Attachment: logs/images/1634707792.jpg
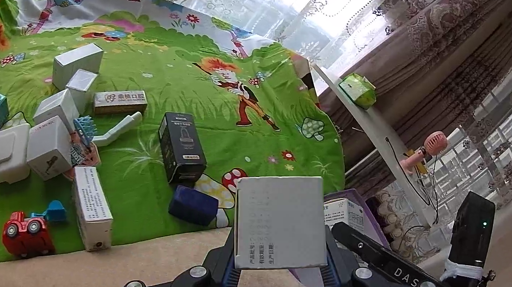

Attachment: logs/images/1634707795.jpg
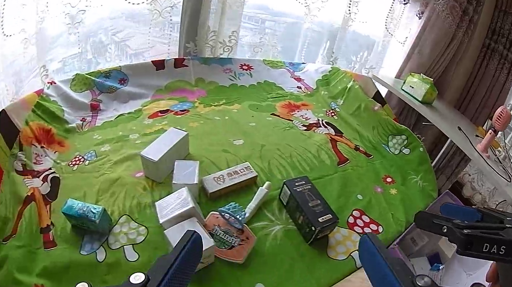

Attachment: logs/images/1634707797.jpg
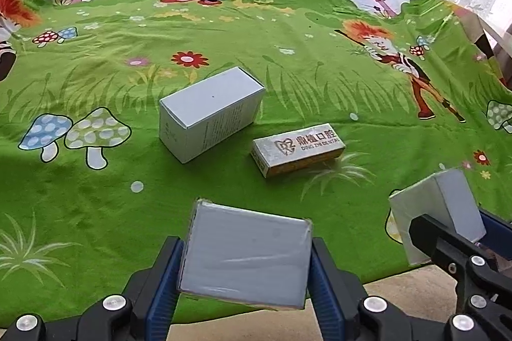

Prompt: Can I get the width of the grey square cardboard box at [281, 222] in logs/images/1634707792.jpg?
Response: Approximately 39 millimeters

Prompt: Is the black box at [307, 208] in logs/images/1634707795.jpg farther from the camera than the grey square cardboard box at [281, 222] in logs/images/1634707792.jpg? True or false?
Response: True

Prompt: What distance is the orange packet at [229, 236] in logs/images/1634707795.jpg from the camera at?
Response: Approximately 244 millimeters

